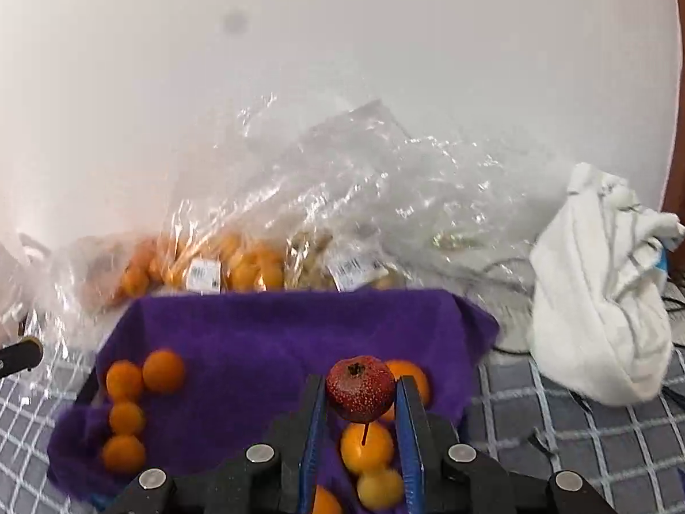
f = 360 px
Where is the round orange located at [370, 456] vertically in the frame compared to the purple towel located at [249, 350], up or down?
down
Does the small red fruit located at [361, 383] exceed the width that fits between gripper fingers opened to 1 centimetre? Answer yes or no.
yes
In this photo, with respect to the round orange located at [370, 456], does the white cloth located at [601, 323] appear left or right?
right
